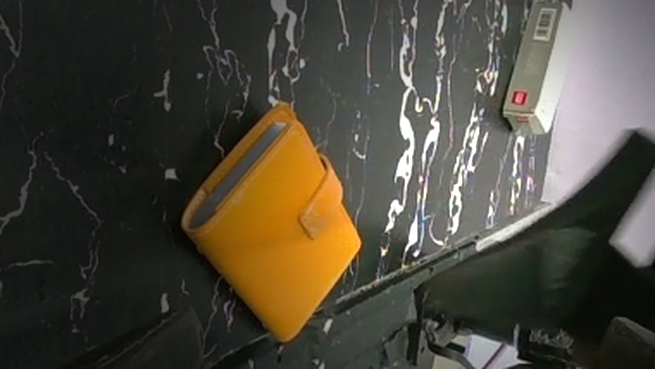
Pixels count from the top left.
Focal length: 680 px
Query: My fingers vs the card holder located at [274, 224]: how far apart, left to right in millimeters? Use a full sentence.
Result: For the fingers to line up with the card holder located at [274, 224], the hand should shift 60 mm left.
